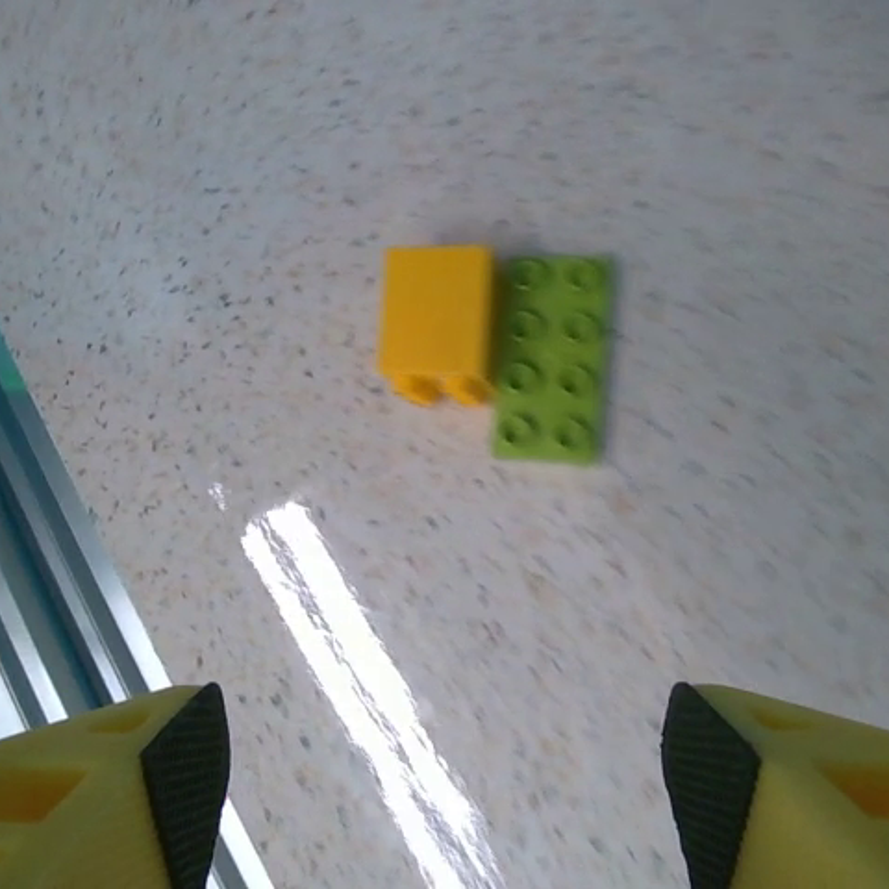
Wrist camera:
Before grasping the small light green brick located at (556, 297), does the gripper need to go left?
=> Nope
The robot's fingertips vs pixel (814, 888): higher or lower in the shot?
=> In the shot, the robot's fingertips appear higher than pixel (814, 888).
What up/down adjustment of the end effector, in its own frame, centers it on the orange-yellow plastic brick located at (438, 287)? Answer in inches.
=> Shift 0.9 inches up.
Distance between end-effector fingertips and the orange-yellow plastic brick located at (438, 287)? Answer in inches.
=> It's 5.5 inches.
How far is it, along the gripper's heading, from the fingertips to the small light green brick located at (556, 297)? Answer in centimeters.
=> About 15.0 centimeters, forward only.
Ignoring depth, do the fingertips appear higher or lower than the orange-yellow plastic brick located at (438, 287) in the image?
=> In the image, the fingertips appear lower than the orange-yellow plastic brick located at (438, 287).
